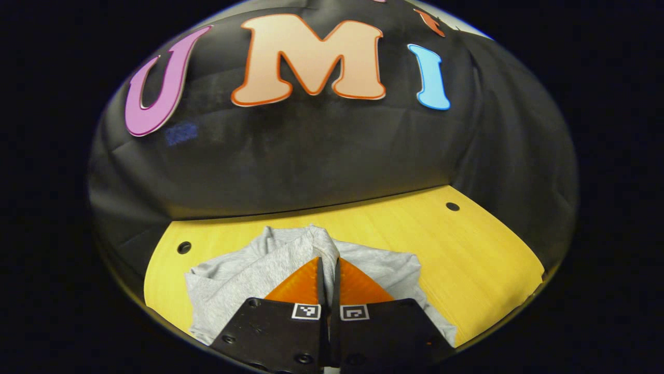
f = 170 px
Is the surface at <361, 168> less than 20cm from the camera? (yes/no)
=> no
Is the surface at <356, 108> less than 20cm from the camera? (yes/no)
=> no
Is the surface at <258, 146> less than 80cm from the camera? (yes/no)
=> yes
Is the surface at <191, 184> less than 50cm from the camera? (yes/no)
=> yes
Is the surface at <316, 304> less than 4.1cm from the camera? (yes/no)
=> no
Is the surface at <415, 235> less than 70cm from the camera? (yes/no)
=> yes
